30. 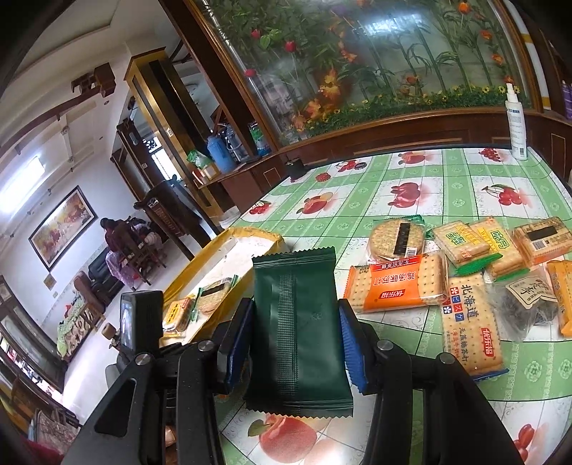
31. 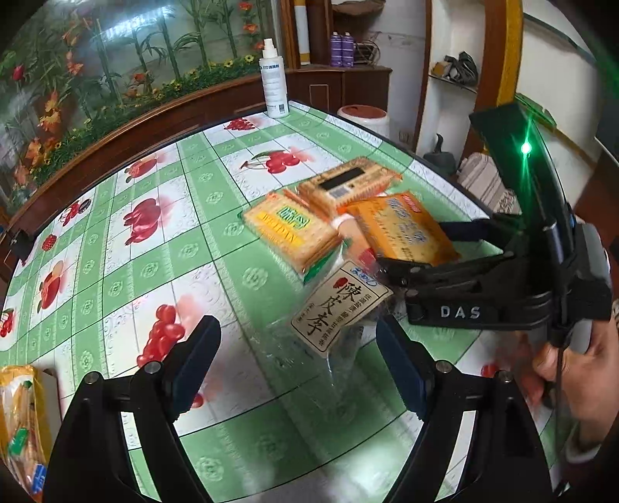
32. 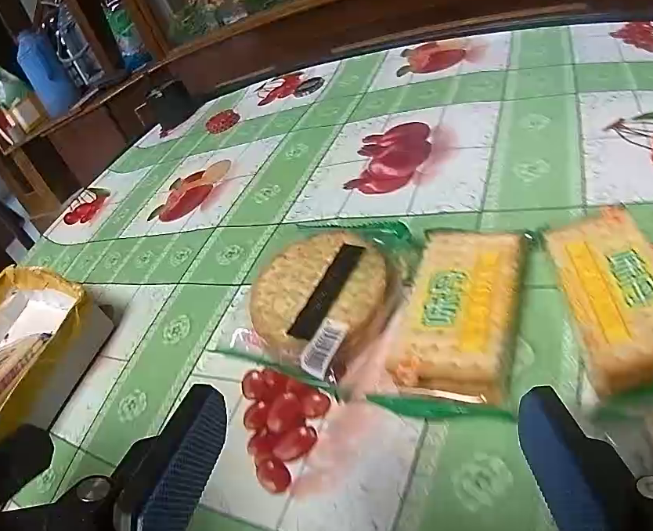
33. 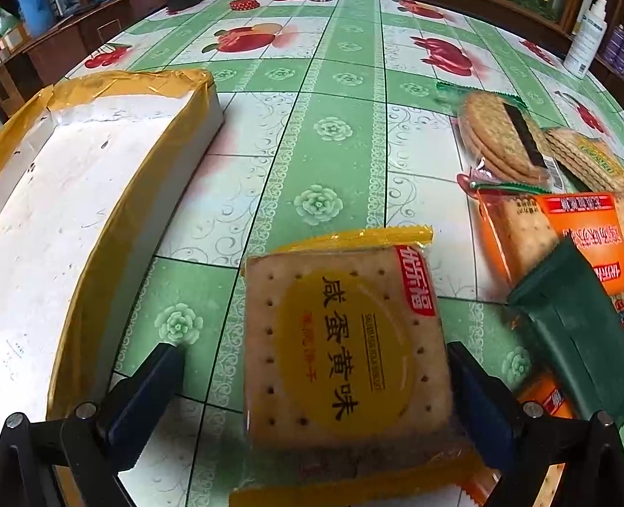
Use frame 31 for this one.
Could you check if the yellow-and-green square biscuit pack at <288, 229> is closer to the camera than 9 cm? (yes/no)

No.

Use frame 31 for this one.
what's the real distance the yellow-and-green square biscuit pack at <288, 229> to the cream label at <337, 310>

About 9.1 cm.

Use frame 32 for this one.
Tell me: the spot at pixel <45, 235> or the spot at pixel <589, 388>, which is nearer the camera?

The spot at pixel <589, 388>.

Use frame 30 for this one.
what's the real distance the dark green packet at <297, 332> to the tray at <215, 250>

About 41.2 cm.

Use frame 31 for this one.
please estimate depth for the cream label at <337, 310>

About 14.5 cm.

